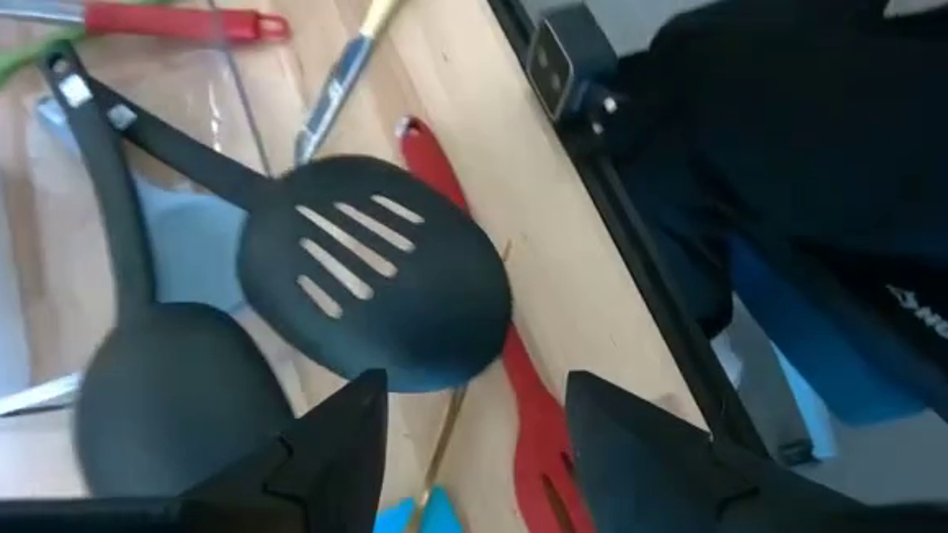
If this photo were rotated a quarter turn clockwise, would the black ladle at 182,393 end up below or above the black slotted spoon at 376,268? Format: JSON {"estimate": "above"}
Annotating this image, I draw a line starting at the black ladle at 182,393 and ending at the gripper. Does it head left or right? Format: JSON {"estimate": "right"}
